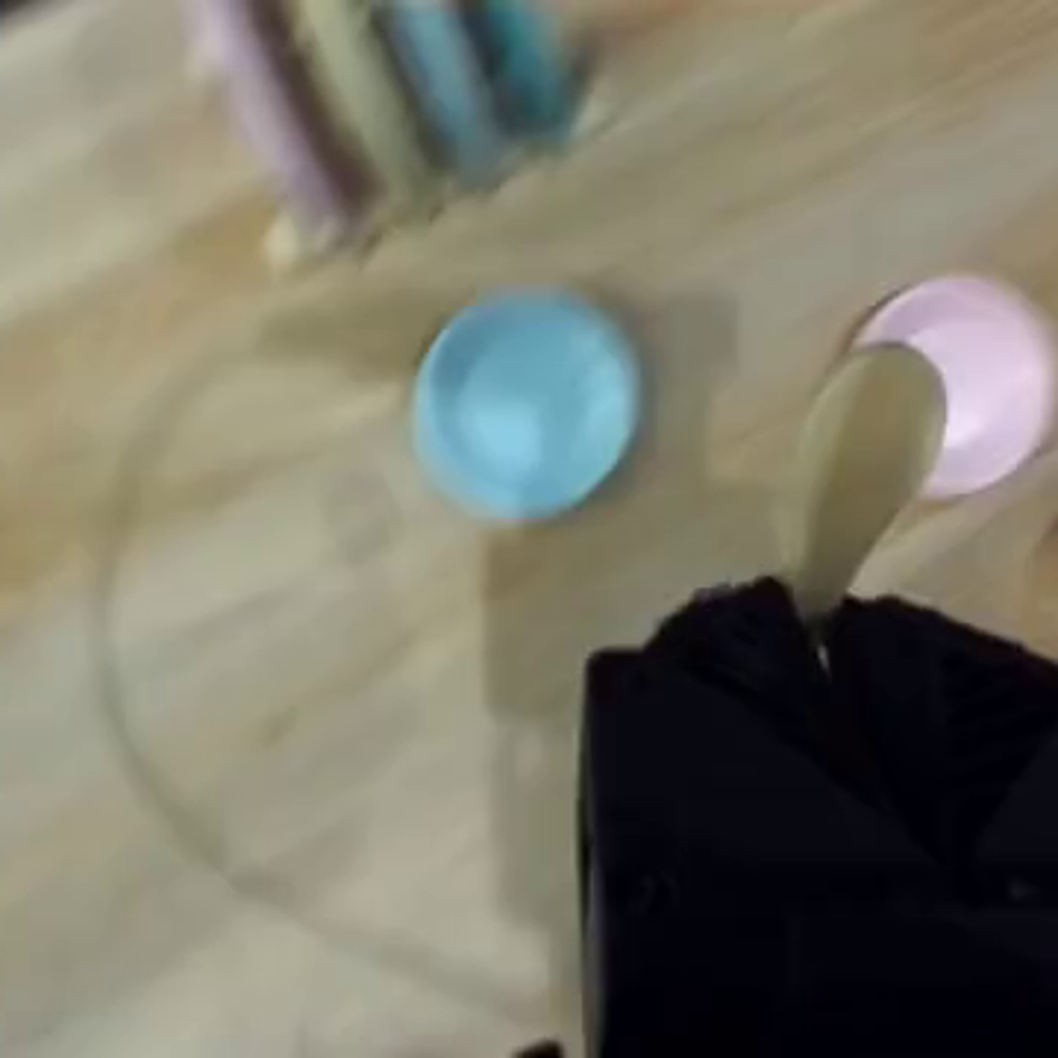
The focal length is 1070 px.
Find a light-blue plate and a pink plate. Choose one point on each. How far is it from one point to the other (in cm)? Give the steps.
Light-blue plate: pixel (527, 386), depth ≈ 39.3 cm
Pink plate: pixel (959, 318), depth ≈ 40.3 cm
Difference in the image plane ≈ 16.5 cm
Depth difference = 40.3 - 39.3 = 1.0 cm
Total distance = sqrt(difference in the image plane^2 + depth difference^2) = sqrt(16.5^2 + 1.0^2) = 16.5 cm
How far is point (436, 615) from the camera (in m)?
0.396
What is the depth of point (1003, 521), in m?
0.416
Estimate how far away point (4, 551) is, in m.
0.381
